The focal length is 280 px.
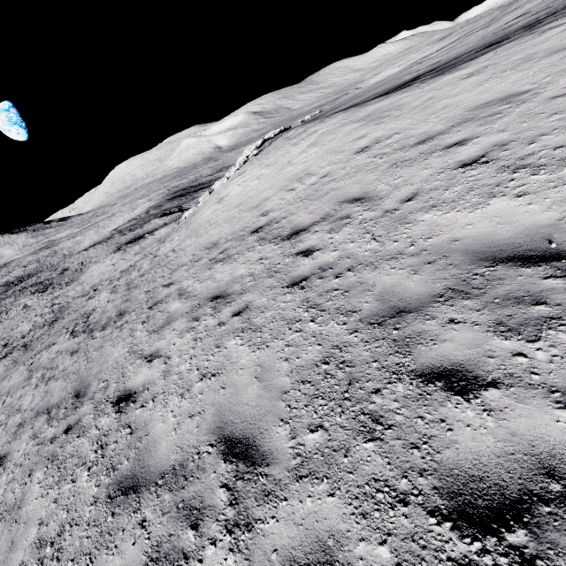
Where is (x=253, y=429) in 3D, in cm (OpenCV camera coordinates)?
(-35, 173, 335)

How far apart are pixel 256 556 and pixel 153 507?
158 cm

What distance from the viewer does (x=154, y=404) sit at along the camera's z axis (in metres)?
4.84

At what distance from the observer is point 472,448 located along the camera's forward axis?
7.27 ft

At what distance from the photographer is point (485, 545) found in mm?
1804

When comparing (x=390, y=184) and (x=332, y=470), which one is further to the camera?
(x=390, y=184)

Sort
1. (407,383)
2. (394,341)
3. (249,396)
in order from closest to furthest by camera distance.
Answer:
1. (407,383)
2. (394,341)
3. (249,396)

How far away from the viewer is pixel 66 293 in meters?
30.9

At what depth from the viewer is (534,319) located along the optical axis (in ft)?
9.12

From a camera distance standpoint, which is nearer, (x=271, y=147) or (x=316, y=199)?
(x=316, y=199)

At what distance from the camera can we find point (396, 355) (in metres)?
3.21

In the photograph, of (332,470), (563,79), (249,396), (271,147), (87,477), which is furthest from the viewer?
(271,147)

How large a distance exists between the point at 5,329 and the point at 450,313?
1621 inches

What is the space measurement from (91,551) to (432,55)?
1242 inches

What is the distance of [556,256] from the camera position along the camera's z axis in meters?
3.23

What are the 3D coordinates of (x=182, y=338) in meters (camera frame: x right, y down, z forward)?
(-2.20, 1.21, 6.20)

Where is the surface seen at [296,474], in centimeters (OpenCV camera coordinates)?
(13, 182, 270)

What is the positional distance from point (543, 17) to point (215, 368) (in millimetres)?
18896

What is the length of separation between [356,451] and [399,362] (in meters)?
1.04

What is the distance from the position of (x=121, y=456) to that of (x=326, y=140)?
1196 centimetres

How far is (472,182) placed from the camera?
5.07 metres

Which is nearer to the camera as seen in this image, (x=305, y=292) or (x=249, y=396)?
(x=249, y=396)

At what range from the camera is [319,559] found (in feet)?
6.98
